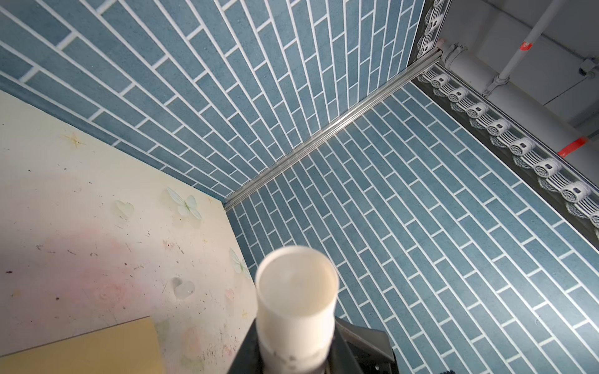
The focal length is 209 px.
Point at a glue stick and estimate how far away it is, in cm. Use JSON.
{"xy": [297, 291], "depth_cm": 5.8}
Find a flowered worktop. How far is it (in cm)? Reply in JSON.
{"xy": [81, 211], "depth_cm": 31.8}
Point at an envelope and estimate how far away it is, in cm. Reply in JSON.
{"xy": [97, 349], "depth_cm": 24.5}
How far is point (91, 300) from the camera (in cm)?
26.8
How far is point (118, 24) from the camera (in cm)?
33.3
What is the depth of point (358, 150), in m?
0.762
